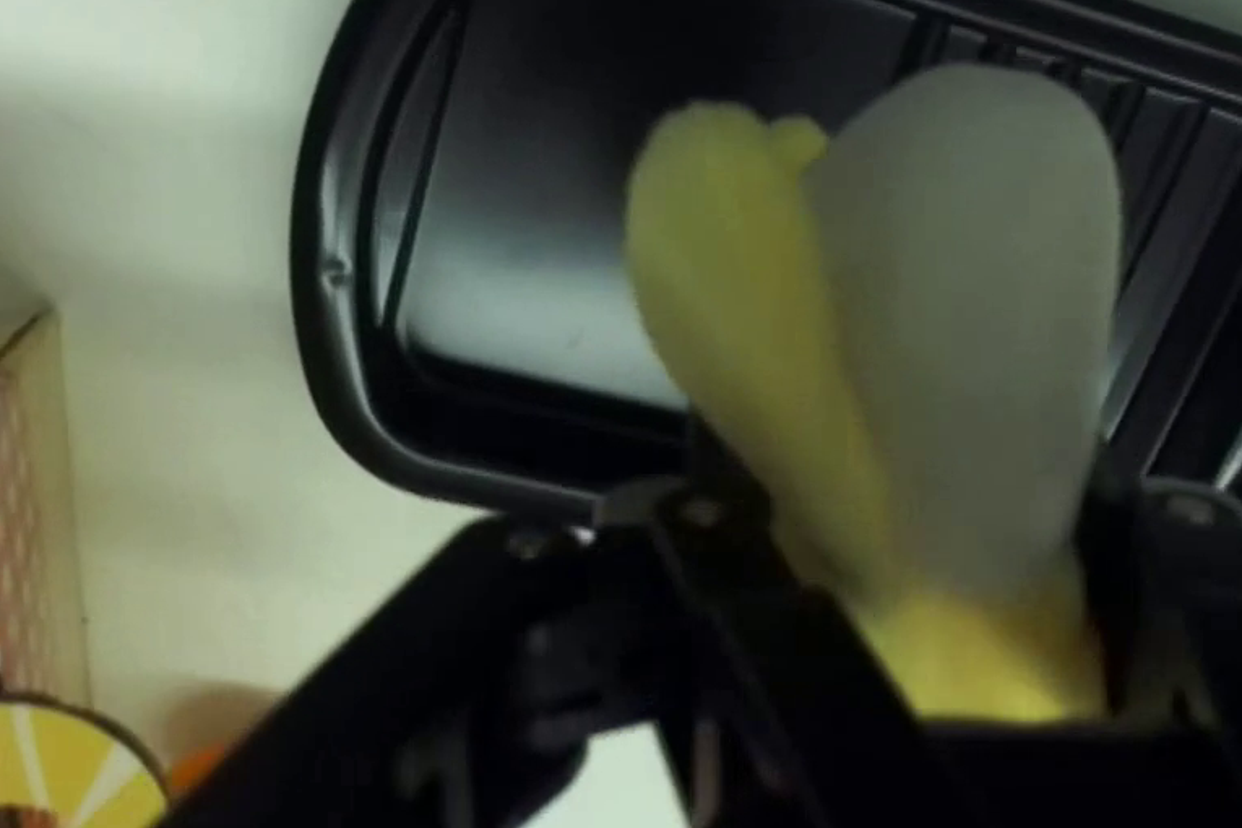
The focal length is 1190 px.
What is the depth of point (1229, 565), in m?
0.115
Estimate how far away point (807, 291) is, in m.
0.142
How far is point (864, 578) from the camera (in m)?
0.134
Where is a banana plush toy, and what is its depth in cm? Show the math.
Pixel: (874, 270)
Endpoints: (685, 393), (1099, 393)
Size in the image = 1099 - 685 = 414 px
Actual size: about 4.9 cm
Distance from the camera = focal length * actual size / size in the image = 1190 * 4.9 / 414 = 14.1 cm
